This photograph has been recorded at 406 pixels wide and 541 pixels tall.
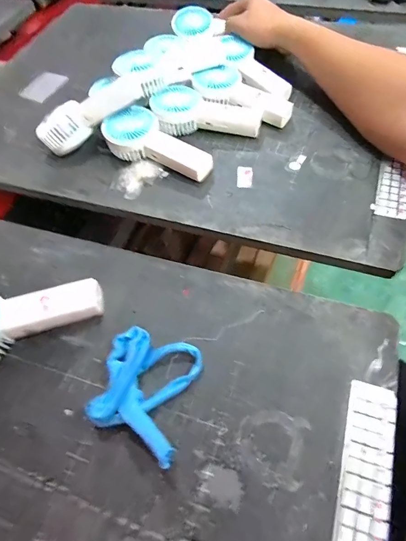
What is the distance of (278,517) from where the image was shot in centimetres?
25.9

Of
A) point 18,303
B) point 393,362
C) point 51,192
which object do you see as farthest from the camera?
point 51,192

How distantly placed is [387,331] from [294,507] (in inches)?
5.85

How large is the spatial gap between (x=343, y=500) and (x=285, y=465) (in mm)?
43

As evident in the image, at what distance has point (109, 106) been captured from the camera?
41.2 cm

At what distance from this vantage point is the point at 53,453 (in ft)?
0.995

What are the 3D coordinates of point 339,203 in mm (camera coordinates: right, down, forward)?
(149, -74, 361)

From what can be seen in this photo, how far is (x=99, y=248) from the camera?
384mm

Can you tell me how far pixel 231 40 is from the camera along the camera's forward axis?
17.98 inches

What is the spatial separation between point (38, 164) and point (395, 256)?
43.3 cm

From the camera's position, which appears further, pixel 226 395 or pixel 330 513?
pixel 226 395

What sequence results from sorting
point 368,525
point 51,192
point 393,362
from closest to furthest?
point 368,525, point 393,362, point 51,192

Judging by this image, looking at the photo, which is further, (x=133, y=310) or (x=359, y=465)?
(x=133, y=310)

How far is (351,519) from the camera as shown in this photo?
24.9cm

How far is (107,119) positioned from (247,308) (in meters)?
0.279

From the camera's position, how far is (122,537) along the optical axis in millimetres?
271

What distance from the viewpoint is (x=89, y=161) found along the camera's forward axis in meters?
0.445

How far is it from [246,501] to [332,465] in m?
0.066

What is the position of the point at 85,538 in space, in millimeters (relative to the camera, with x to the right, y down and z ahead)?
(-77, 179, 275)

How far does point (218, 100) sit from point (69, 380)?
0.350 metres

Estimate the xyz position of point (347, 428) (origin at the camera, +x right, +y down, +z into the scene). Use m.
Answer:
(0.110, 0.117, 0.272)

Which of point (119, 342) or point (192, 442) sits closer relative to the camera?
point (192, 442)

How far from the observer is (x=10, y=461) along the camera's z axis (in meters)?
0.307
